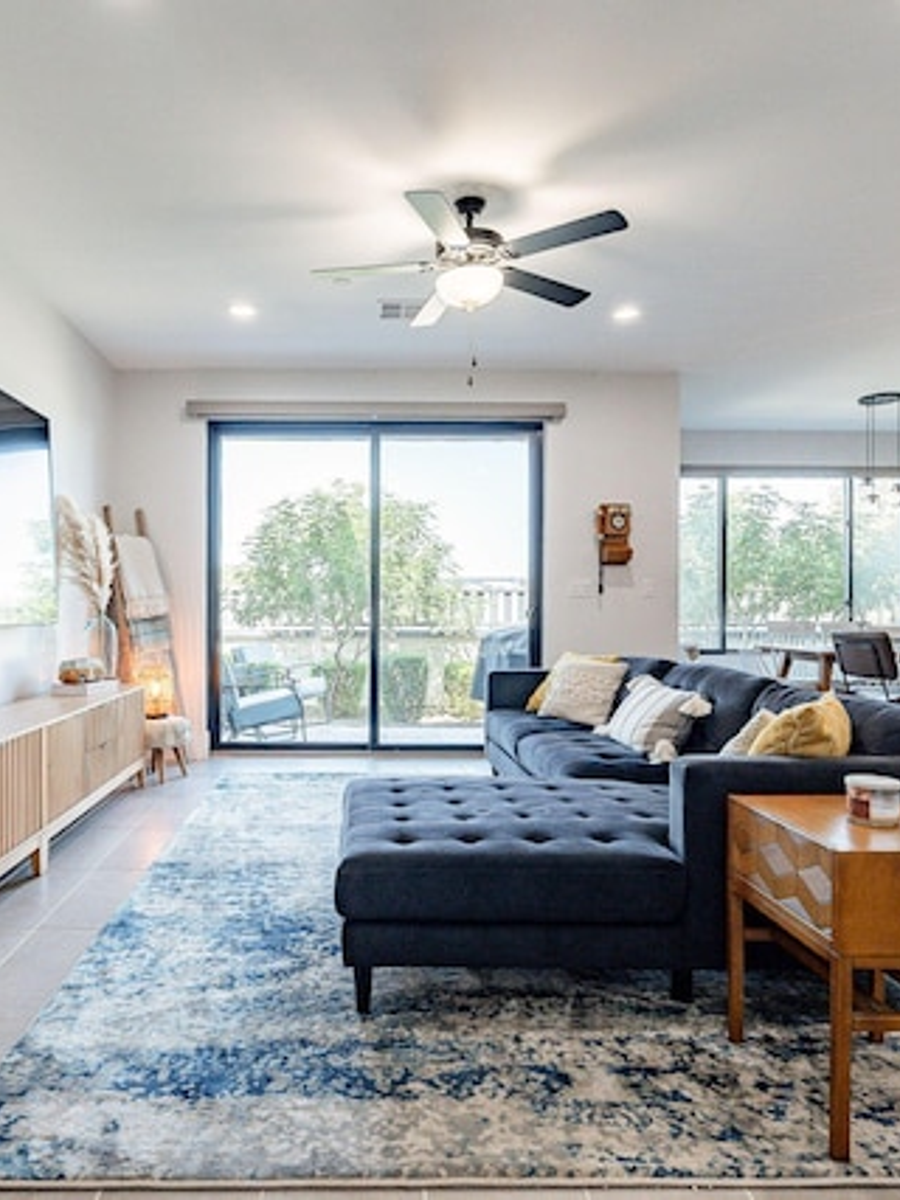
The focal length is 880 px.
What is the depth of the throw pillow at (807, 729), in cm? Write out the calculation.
Edges: (754, 738), (853, 738)
True span ~ 28.3 cm
Span in pixels = 853 - 754 = 99 px
Depth = focal length * true span / span in pixels = 880 * 28.3 / 99 = 251.6 cm
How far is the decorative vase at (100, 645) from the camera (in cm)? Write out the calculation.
Edges: (102, 613), (102, 678)
True span ~ 37.8 cm
Span in pixels = 678 - 613 = 65 px
Depth = focal length * true span / span in pixels = 880 * 37.8 / 65 = 511.8 cm
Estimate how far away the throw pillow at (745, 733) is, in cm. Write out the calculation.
Edges: (771, 711), (727, 757)
True span ~ 20.8 cm
Span in pixels = sqrt((771 - 727)**2 + (757 - 711)**2) = 64 px
Depth = focal length * true span / span in pixels = 880 * 20.8 / 64 = 286.0 cm
